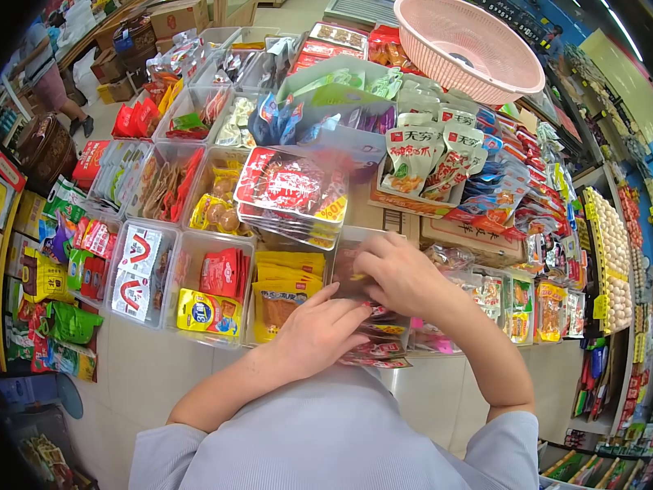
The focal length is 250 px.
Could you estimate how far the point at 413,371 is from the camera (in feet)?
4.854

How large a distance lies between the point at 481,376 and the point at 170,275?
0.527 meters

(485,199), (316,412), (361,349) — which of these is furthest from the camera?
(485,199)

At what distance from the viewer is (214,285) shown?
461 millimetres

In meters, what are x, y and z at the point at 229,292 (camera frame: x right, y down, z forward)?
(-0.182, 0.087, 0.438)

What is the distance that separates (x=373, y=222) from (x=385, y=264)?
142 mm

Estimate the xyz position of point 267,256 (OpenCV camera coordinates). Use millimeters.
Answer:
(-103, 20, 430)

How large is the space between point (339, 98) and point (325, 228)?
20.2 cm

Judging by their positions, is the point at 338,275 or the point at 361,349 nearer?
the point at 361,349

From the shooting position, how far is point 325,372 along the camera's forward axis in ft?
1.050

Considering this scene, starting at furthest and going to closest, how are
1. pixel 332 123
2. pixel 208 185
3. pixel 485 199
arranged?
pixel 208 185
pixel 485 199
pixel 332 123

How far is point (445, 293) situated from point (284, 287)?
0.925ft

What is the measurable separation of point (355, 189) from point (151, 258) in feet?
1.332

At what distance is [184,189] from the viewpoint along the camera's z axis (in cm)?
42.3

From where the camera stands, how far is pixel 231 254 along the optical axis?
44.6 centimetres

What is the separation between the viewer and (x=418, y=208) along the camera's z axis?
0.397 metres

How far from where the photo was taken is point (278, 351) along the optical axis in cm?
26.9

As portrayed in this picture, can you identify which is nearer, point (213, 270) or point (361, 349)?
point (361, 349)

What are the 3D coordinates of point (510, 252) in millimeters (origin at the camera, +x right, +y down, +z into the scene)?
(392, 15, 432)

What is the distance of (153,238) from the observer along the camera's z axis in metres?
0.410

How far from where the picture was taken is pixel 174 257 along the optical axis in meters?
0.404

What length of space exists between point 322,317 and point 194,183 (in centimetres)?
37.5

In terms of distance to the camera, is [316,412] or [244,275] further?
[244,275]
